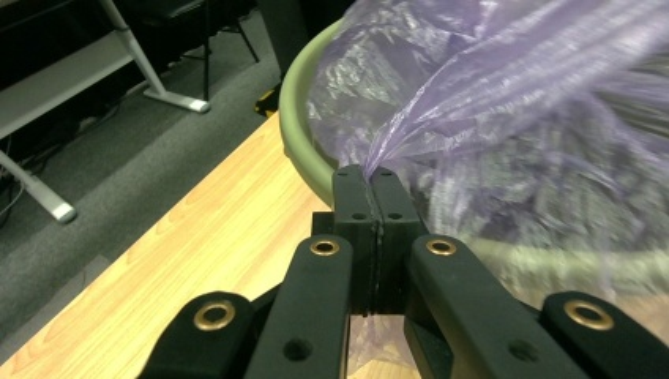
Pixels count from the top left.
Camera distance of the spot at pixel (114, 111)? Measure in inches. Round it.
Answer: The range from the camera to the spot at pixel (114, 111) is 74 inches.
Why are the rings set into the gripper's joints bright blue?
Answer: The rings in the gripper's joints are not blue; they are brass-colored.
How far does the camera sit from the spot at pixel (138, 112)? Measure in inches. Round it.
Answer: The spot at pixel (138, 112) is at a depth of 73 inches.
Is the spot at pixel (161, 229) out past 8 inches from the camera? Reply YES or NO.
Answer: YES
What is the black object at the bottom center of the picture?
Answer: A robotic gripper
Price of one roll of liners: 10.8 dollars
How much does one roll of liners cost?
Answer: One roll of liners costs 10.8 dollars.
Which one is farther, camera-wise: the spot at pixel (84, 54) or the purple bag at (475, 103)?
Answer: From the camera's viewpoint, the farther of the spot at pixel (84, 54) and the purple bag at (475, 103) is the spot at pixel (84, 54).
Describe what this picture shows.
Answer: A black gripper pinches a translucent purple plastic bag that lines a green round bin on a light wooden surface, with a dark carpeted floor and furniture legs behind.
